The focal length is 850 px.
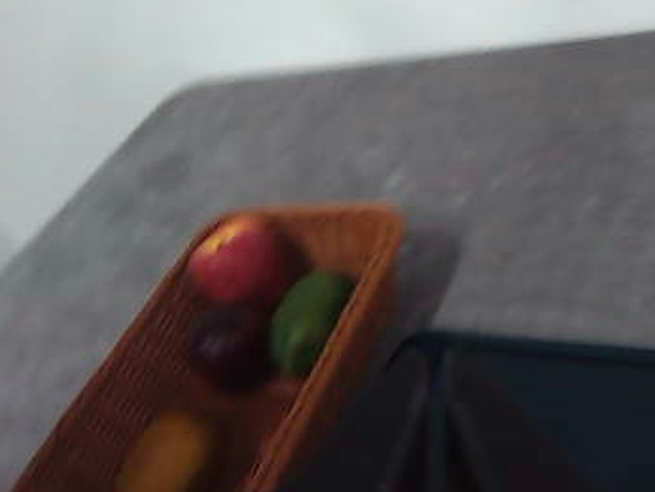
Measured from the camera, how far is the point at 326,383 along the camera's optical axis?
54.1 centimetres

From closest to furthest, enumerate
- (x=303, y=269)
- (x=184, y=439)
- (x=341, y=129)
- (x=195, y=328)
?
(x=184, y=439)
(x=195, y=328)
(x=303, y=269)
(x=341, y=129)

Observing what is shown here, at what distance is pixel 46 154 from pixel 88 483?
0.890 m

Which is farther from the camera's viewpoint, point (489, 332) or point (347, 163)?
point (347, 163)

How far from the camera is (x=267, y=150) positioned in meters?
0.893

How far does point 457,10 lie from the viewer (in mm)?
828

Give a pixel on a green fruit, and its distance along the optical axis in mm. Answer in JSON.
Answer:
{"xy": [307, 318], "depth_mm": 578}

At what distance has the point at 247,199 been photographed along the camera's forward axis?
2.758 feet

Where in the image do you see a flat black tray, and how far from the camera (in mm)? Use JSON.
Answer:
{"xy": [644, 449], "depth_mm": 463}

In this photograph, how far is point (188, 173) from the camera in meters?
0.932

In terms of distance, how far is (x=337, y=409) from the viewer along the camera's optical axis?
1.898ft

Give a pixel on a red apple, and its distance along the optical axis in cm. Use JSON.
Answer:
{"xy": [241, 262], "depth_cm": 63.7}

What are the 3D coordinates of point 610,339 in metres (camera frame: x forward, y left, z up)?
(0.527, -0.178, -0.060)

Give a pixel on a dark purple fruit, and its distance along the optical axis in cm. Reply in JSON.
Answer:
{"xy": [230, 349], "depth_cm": 59.4}

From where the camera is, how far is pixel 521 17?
0.800 metres

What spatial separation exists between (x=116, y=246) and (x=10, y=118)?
0.595 m

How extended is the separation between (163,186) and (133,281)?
146 millimetres

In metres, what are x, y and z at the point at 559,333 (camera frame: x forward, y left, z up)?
(0.550, -0.151, -0.058)

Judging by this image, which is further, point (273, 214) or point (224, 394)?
point (273, 214)

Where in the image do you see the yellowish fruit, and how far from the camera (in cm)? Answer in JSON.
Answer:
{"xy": [165, 466], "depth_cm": 55.3}

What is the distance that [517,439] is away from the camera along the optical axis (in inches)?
3.70

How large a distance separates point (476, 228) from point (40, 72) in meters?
0.803
